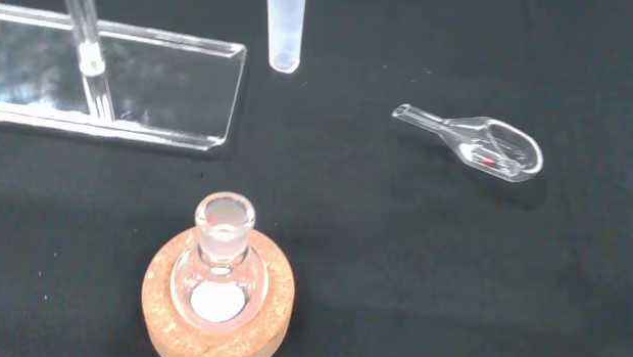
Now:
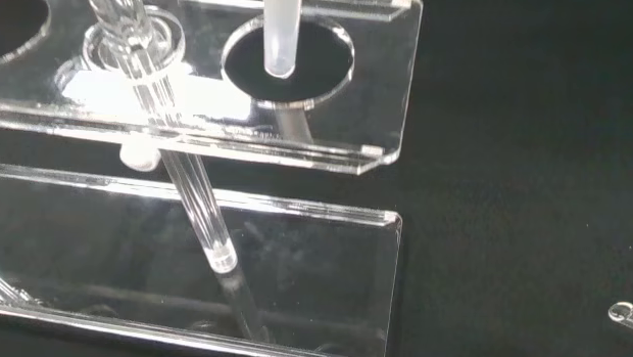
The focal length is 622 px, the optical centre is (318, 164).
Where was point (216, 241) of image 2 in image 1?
[88, 37]
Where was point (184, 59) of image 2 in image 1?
out of view
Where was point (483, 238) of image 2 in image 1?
[308, 69]
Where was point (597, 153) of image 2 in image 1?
[397, 23]
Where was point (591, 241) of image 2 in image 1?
[387, 76]
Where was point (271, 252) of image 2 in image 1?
[134, 66]
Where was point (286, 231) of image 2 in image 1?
[148, 53]
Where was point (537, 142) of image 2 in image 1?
[354, 12]
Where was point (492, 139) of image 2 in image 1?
[321, 8]
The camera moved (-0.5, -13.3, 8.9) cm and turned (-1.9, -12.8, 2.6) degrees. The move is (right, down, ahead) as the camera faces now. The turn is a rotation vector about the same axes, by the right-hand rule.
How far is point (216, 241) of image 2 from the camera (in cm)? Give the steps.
In image 1: (88, 37)
Lens distortion: small
Corrected for the turn = (88, 37) rotated by (1.9, 12.8, -2.6) degrees = (230, 30)
Parallax in y = 30 - 241 = -211 px
Pixels from centre = 30 - 164 = -134 px
Depth = (focal length × move down - pixels from centre × move ahead) / parallax = (622 × (-13.3) - (-134) × 8.9) / (-211) = (-8272.6 - (-1192.6)) / (-211) = -7080 / (-211) = 33.6 cm
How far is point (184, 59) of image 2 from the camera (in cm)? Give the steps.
In image 1: out of view, so can't triangulate
Estimated depth ≈ 21.8 cm
